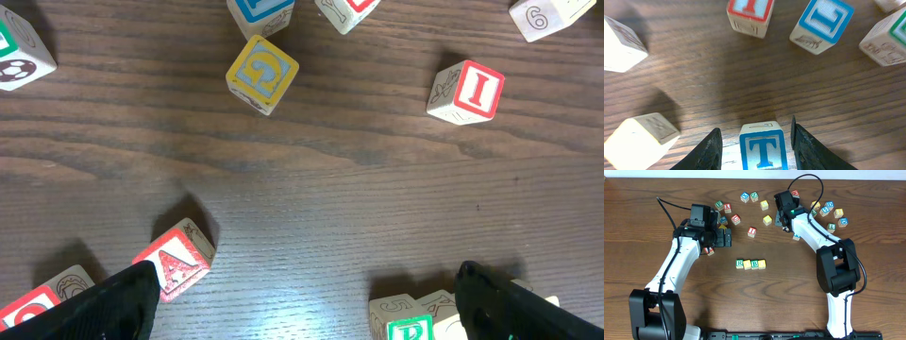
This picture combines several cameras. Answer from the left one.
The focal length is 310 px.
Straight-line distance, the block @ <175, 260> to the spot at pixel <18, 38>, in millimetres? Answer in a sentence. The block @ <175, 260> and the spot at pixel <18, 38> sit about 134 mm from each other.
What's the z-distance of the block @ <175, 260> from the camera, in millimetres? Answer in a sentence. The estimated depth of the block @ <175, 260> from the camera is 161 mm.
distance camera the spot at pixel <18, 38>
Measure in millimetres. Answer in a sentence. The depth of the spot at pixel <18, 38> is 150 mm.
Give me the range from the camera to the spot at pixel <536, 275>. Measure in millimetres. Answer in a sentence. Seen from the camera, the spot at pixel <536, 275> lies at a depth of 236 mm.
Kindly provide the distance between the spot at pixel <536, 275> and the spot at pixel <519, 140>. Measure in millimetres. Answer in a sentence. Going straight from the spot at pixel <536, 275> to the spot at pixel <519, 140> covers 106 mm.
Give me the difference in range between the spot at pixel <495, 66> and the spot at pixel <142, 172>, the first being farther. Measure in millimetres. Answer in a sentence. In this image, the spot at pixel <495, 66> is behind the spot at pixel <142, 172> by roughly 39 mm.
